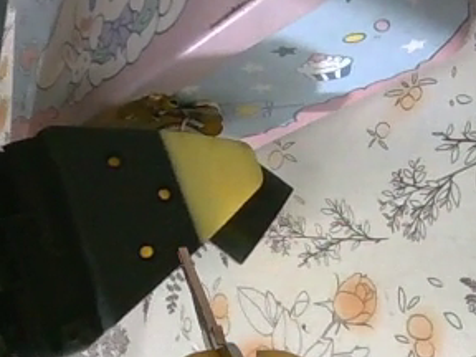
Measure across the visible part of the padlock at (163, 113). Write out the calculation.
Actual size ≈ 3.4 cm
Edges: (112, 109), (221, 118)
Size in pixels = sqrt((221 - 112)^2 + (118 - 109)^2) = 109 px
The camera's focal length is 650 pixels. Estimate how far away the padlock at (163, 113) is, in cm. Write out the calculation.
Distance from the camera = focal length * actual size / size in pixels = 650 * 3.4 / 109 = 20.3 cm
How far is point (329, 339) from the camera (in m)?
0.22
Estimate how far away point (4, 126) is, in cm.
50.1
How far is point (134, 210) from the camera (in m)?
0.16
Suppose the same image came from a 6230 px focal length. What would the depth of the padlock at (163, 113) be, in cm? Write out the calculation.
Distance from the camera = focal length * actual size / size in pixels = 6230 * 3.4 / 109 = 194.3 cm
